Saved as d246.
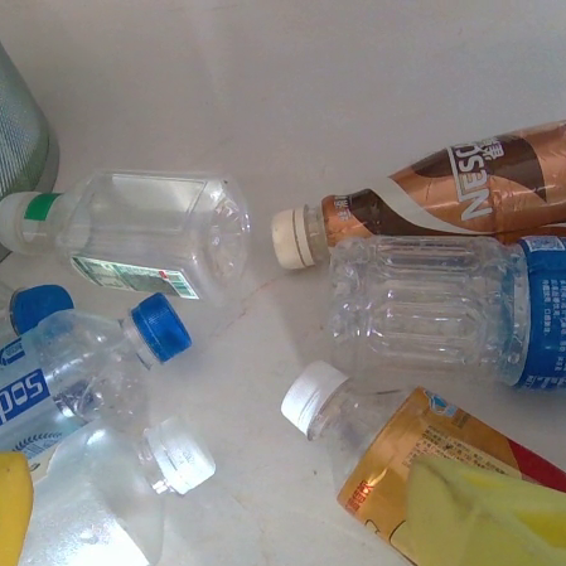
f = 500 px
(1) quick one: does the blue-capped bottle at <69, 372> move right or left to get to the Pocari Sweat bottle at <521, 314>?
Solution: right
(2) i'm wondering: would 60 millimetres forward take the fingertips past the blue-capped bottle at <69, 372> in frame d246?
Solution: no
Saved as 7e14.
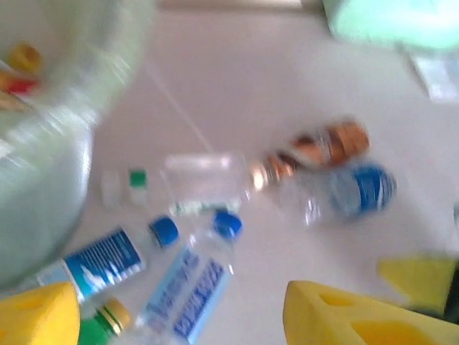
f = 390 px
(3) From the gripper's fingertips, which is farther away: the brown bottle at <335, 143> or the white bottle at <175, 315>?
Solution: the brown bottle
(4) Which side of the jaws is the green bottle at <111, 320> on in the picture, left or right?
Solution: left
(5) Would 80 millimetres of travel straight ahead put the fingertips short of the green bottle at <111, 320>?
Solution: yes
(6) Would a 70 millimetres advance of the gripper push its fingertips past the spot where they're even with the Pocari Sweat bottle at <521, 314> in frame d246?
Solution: no
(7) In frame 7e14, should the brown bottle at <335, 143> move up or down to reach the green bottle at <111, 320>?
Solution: down
